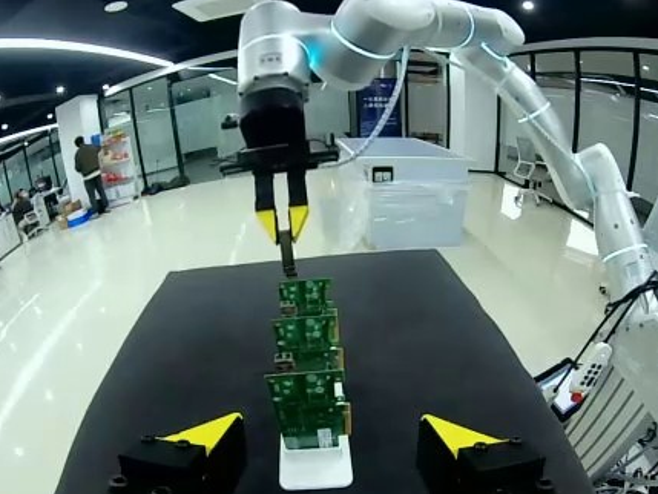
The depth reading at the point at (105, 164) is 4.79 m.
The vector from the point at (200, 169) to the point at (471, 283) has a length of 4.82 m.
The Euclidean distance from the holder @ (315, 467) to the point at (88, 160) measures 5.96 m.
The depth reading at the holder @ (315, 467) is 0.29 m.
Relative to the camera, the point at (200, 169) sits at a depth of 5.28 m.
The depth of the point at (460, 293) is 0.61 m.
